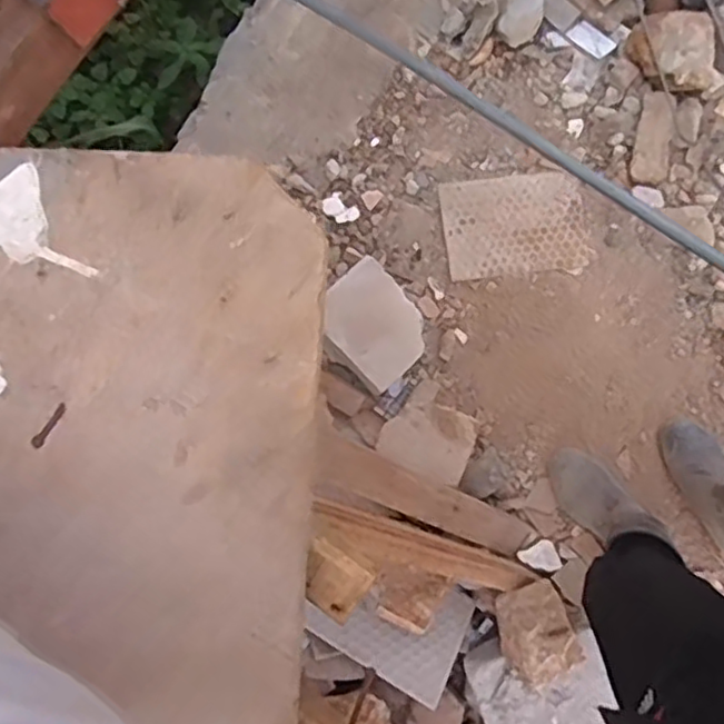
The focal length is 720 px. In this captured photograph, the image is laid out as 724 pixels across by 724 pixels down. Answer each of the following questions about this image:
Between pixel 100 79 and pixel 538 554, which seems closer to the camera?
pixel 538 554

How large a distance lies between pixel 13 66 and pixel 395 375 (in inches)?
36.08

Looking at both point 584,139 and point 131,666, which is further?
point 584,139

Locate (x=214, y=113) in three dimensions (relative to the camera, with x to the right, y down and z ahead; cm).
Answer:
(-30.0, -50.8, 146.5)

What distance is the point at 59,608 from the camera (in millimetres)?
381

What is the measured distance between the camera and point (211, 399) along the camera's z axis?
0.389 meters

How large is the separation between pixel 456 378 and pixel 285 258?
3.274 feet

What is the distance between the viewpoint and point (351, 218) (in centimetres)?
138.5

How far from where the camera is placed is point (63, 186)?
405 millimetres

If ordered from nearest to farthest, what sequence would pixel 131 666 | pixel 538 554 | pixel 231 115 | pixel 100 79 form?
pixel 131 666
pixel 538 554
pixel 231 115
pixel 100 79

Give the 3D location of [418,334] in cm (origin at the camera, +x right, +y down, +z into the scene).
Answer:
(10.6, -5.3, 132.2)

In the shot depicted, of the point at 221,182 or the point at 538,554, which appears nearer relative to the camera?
the point at 221,182

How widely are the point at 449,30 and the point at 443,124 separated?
20.1 cm

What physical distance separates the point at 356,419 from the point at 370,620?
34.1cm

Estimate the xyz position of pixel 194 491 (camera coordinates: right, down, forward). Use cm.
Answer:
(-8.6, 6.6, 38.5)

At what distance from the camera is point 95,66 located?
1.696 meters

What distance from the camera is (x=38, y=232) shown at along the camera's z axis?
406 mm

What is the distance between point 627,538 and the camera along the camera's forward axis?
0.955 metres

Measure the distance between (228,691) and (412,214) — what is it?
3.638 ft

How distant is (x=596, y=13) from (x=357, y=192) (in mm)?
592

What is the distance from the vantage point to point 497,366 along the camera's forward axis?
136.3 cm

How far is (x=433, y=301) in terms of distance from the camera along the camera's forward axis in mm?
1367

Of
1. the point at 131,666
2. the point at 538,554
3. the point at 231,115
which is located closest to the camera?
the point at 131,666
